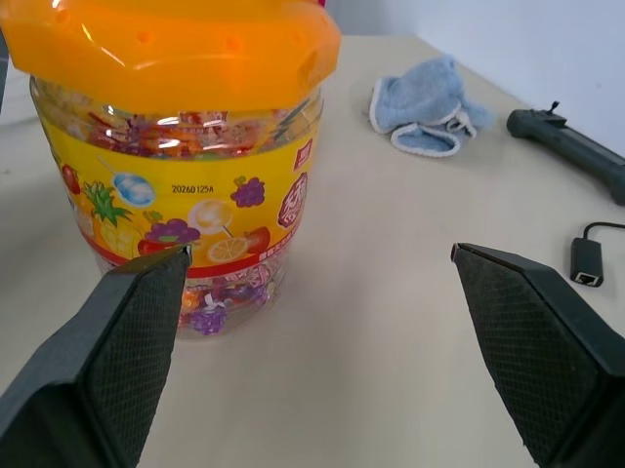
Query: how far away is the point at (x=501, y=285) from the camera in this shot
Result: Depth: 3.2 inches.
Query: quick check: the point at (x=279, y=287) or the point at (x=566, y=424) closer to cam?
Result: The point at (x=566, y=424) is in front.
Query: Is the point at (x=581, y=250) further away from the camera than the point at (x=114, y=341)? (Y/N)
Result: Y
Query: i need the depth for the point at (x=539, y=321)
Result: The point at (x=539, y=321) sits about 2.7 inches away.
